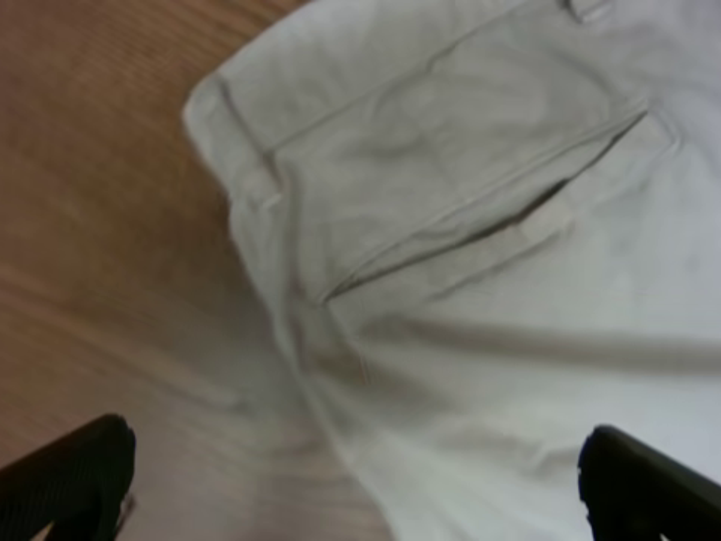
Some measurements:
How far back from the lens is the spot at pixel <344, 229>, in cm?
Roughly 20.8 centimeters
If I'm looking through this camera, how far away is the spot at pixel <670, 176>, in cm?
Roughly 19.3 centimeters
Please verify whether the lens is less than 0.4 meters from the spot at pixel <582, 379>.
Yes
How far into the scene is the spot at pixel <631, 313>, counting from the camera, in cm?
Roughly 20.5 centimeters
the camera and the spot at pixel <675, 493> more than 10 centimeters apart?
No
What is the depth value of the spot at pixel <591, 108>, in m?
Roughly 0.190 meters
